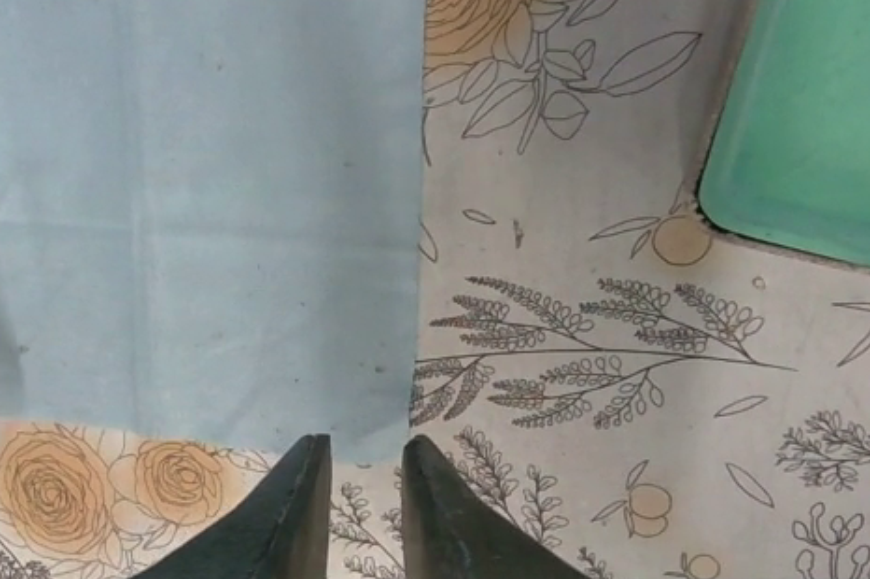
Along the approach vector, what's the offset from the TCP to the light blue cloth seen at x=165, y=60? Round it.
4 inches
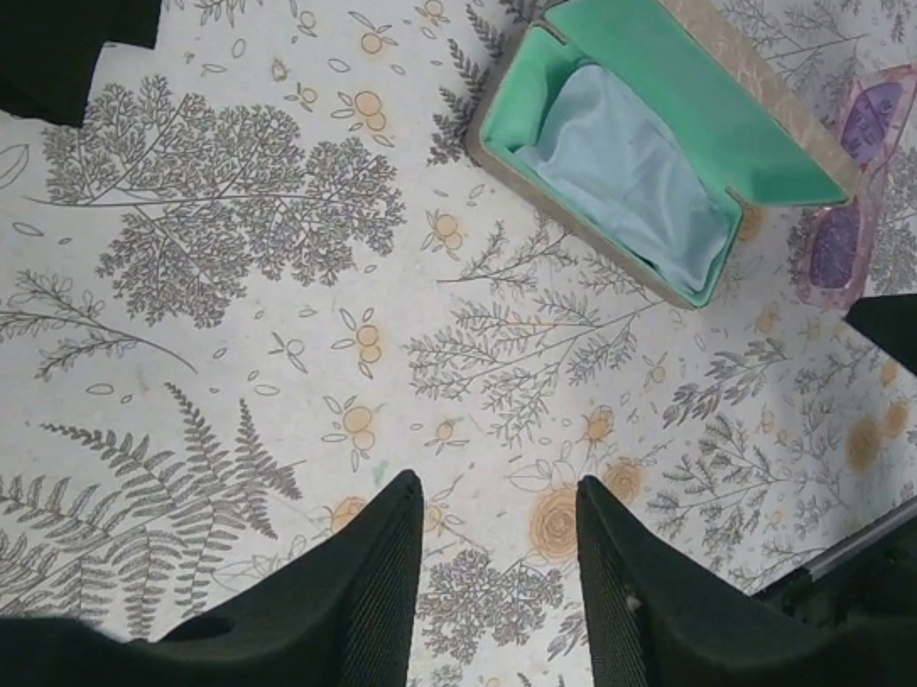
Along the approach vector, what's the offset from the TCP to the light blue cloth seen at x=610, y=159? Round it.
9 inches
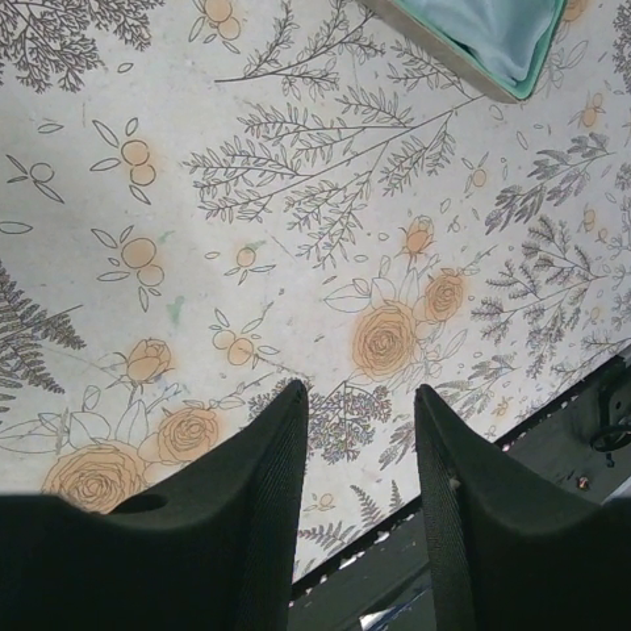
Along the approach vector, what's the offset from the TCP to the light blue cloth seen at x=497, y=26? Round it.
7 inches
